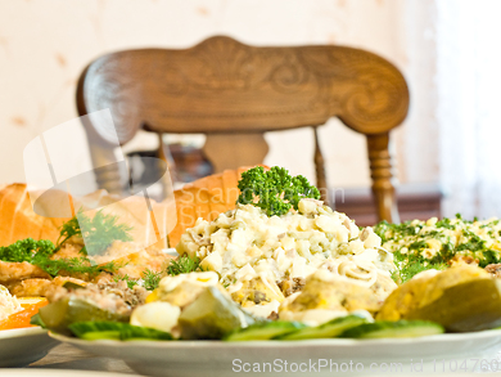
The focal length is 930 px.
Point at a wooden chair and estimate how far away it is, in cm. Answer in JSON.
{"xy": [247, 101], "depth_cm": 129.0}
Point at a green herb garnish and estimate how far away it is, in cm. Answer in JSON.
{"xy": [274, 189], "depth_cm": 57.3}
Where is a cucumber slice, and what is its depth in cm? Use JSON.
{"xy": [116, 331], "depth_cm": 42.6}
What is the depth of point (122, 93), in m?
1.225
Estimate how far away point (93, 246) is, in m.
0.663
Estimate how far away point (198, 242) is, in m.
0.558
